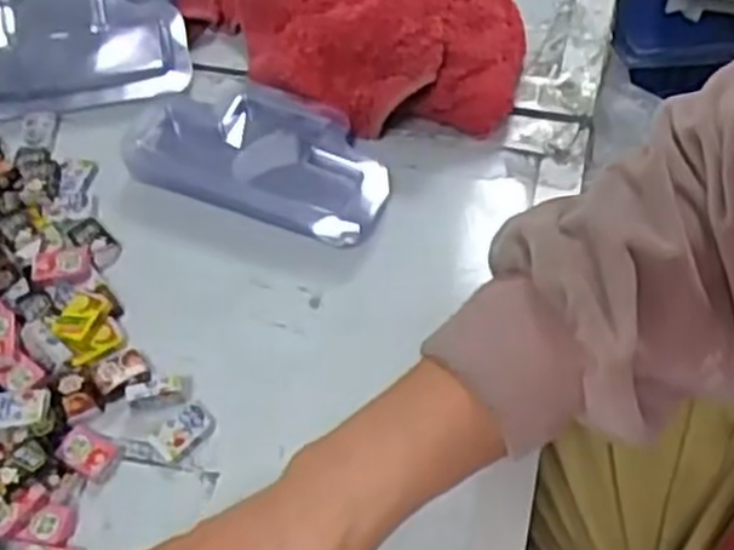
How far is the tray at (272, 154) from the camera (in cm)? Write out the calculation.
Opposite edges: (143, 117), (389, 197)
Physical size ≈ 14.2 cm
Size in the image = √((389 − 143)² + (197 − 117)²) = 259 px
Focal length ≈ 930 px
Distance = focal length × physical size ÷ size in the image = 930 × 14.2 ÷ 259 = 51.0 cm
